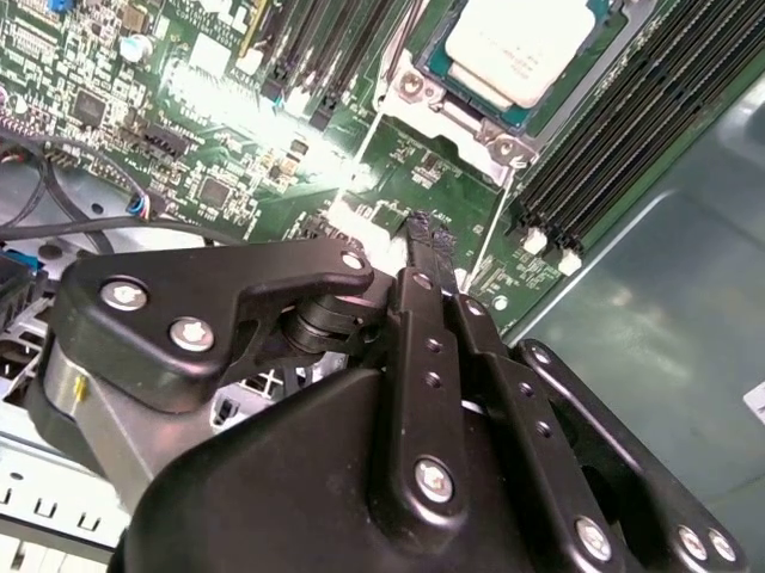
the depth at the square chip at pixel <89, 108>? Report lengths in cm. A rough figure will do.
19
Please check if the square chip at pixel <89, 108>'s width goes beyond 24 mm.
No.
